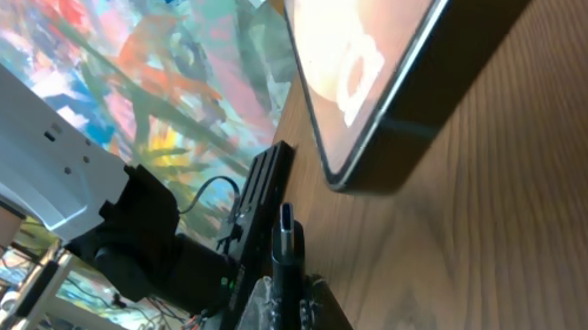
Give me the range from the camera to the spot at pixel x=280, y=275. Measure in centimetres. Number only. 8.6
Tell me if the spot at pixel x=303, y=135 is beyond 20 cm from the camera. yes
checking depth order, the spot at pixel x=454, y=141 or the spot at pixel x=144, y=19 nearer the camera? spot at pixel x=454, y=141
Which object has the greater depth, the spot at pixel x=545, y=40 or the spot at pixel x=405, y=300? spot at pixel x=545, y=40
So how far away from us is the spot at pixel x=135, y=32 in this picture? Measure in centimetres. Number only. 87.9
Distance of the spot at pixel x=303, y=135 relative to the spot at pixel x=144, y=19? Measure in centimetres. Number only. 57.1
